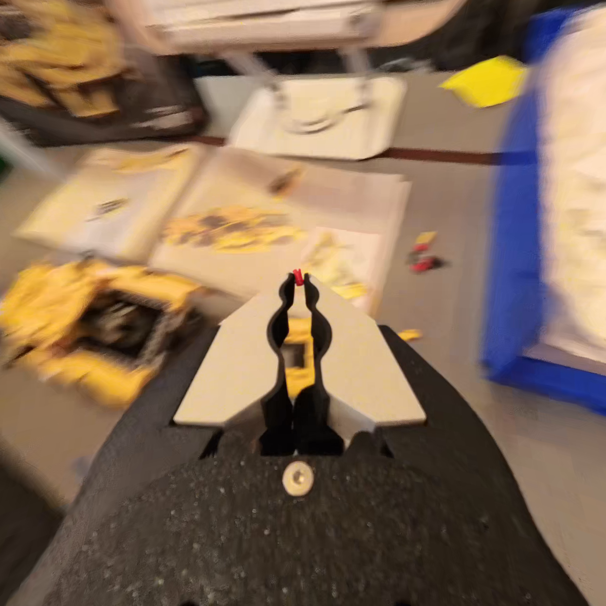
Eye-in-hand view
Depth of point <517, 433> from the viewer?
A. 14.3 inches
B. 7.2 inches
B
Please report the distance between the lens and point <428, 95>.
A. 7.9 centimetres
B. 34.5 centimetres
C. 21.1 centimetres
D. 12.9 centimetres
B
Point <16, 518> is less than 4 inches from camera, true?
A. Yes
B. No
B
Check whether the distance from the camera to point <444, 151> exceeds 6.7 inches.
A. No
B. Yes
B
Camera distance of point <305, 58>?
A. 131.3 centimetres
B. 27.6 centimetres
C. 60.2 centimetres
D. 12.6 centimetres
A
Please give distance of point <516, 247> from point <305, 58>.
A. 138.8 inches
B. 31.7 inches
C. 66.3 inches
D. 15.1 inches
C
